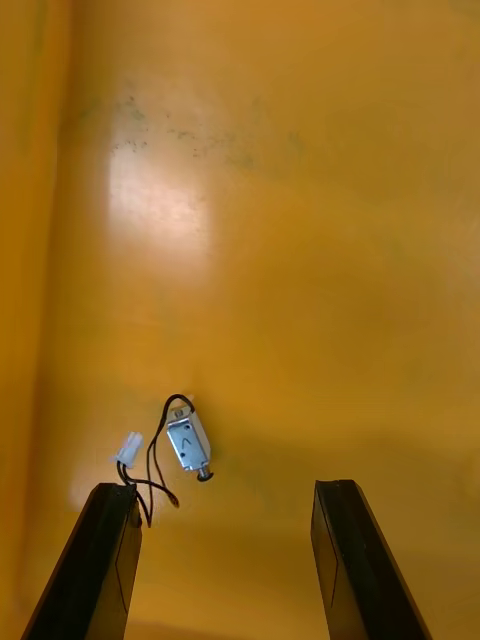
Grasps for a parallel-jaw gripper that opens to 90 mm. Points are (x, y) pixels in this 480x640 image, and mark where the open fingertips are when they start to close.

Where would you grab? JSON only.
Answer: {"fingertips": [[154, 453], [233, 429]]}

